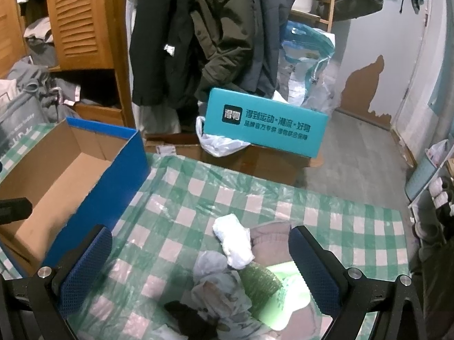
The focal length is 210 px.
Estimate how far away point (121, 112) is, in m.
0.896
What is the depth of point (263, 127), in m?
0.558
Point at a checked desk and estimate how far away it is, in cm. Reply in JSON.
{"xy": [175, 207], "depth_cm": 37.9}
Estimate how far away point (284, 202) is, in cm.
38.5
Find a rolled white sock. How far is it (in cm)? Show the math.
Pixel: (234, 241)
Opposite edges: (221, 247), (250, 234)
Span in pixels = √((250 - 221)² + (247 - 234)²) = 32 px
Real span ≈ 4.7 cm
Depth = focal length × real span / span in pixels = 210 × 4.7 / 32 = 30.8 cm
